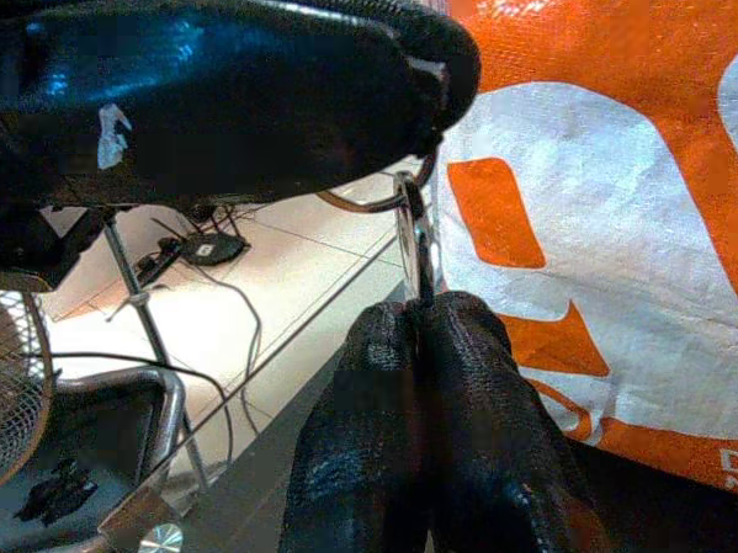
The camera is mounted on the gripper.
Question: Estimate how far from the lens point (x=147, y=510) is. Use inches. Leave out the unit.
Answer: 13.6

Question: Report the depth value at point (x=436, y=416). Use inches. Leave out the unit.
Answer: 2.6

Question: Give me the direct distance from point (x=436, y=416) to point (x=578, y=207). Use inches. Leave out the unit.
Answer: 6.6

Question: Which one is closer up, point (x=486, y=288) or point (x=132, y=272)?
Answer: point (x=486, y=288)

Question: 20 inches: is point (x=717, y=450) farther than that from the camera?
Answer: No

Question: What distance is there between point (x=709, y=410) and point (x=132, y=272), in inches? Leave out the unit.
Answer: 24.0

